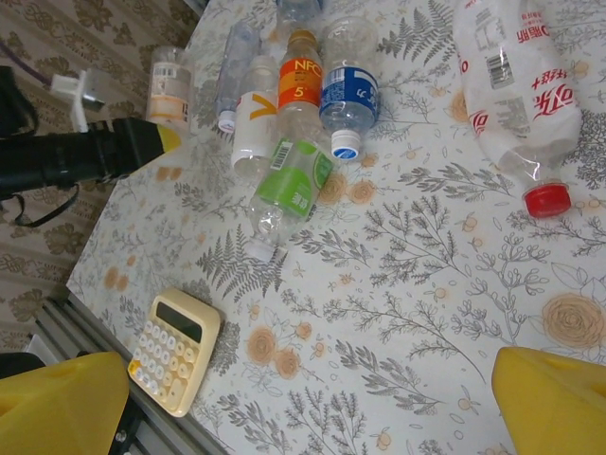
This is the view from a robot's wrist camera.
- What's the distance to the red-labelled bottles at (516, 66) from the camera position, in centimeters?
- 32.6 cm.
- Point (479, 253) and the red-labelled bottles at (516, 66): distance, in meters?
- 0.170 m.
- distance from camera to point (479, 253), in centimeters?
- 31.9 cm.
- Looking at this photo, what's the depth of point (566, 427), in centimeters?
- 6.9 cm.
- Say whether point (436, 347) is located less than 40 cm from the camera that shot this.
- Yes.
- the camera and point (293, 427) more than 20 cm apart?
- Yes.
